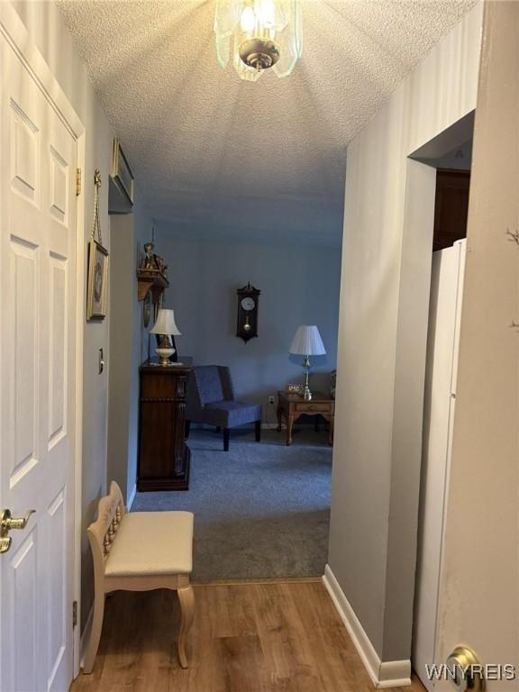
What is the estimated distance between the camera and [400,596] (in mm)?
1779

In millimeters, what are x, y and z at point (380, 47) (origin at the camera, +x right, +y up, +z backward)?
(412, 1016, -1486)

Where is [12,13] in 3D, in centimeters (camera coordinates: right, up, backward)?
(-57, 77, -101)

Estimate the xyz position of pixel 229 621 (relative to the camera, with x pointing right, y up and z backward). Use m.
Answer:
(-0.15, -1.34, -2.12)

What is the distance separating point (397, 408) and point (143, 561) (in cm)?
121

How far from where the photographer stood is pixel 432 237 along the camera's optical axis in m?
1.73

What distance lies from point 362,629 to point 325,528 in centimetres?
114

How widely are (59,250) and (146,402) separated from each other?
2319 millimetres

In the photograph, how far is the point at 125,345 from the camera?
10.2 ft

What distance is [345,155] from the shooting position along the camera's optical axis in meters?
2.48

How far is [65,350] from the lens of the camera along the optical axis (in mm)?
1544

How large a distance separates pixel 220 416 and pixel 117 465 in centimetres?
179

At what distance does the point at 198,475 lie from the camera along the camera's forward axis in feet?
13.2

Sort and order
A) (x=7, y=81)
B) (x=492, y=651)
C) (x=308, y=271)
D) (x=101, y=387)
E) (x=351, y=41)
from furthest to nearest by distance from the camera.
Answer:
(x=308, y=271) > (x=101, y=387) > (x=351, y=41) > (x=7, y=81) > (x=492, y=651)

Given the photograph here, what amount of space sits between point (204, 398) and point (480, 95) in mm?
4606

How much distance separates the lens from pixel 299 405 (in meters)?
5.05

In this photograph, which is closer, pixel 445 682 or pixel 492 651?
pixel 492 651

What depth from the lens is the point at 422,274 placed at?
1.73m

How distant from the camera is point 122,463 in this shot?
3064 mm

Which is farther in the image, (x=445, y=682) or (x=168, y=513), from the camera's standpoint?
(x=168, y=513)

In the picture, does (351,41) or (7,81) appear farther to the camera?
(351,41)

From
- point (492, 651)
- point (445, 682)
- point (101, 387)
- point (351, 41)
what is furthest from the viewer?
point (101, 387)

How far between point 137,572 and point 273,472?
2528 millimetres
